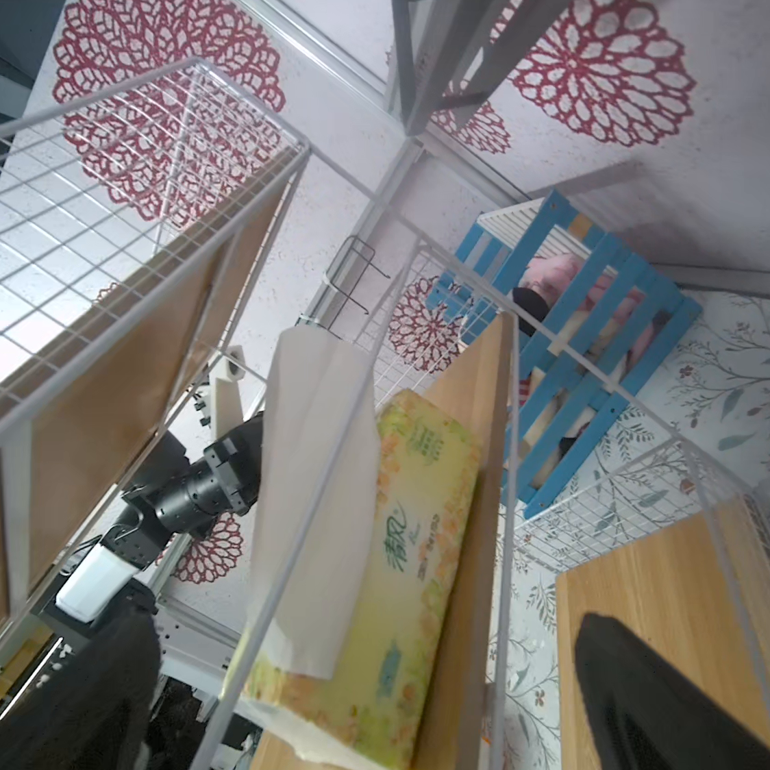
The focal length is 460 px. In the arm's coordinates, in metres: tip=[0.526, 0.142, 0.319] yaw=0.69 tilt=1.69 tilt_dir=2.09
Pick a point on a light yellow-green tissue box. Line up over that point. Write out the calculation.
Light yellow-green tissue box: pixel (396, 550)
Going straight down, the gripper lands: right of the image
Gap right in the image ≈ -0.016 m
Gap up in the image ≈ 0.074 m
Image right, in the arm's axes = (cos(yaw), sin(yaw)) = (cos(0.69), sin(0.69)) = (0.771, 0.637)
Image up, in the arm's axes = (-sin(yaw), cos(yaw)) = (-0.637, 0.771)
Move = gap right × image right + gap up × image up = -0.016 × (0.771, 0.637) + 0.074 × (-0.637, 0.771) = (-0.059, 0.047) m
Target = tip + move = (0.526, 0.142) + (-0.059, 0.047) = (0.467, 0.189) m
Distance to move = √((-0.059)² + 0.047²) = 0.075 m
Already lined up (within 0.02 m)? 0.075 ≥ 0.02, so no
